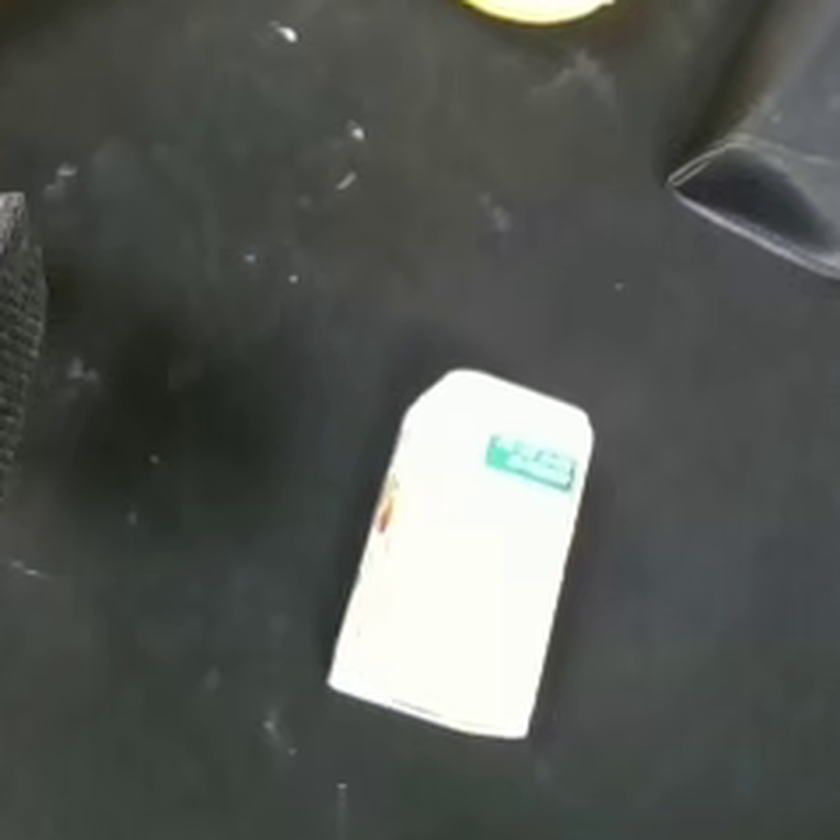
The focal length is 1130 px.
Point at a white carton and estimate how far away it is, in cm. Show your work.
Pixel: (453, 596)
Edges: (424, 716), (519, 390)
Size in the image = √((519 - 424)² + (716 - 390)²) = 340 px
Physical size ≈ 7.9 cm
Depth = focal length · physical size / size in the image = 1130 · 7.9 / 340 = 26.3 cm
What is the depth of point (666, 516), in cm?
31.9
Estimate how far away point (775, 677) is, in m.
0.31
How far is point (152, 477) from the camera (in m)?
0.29
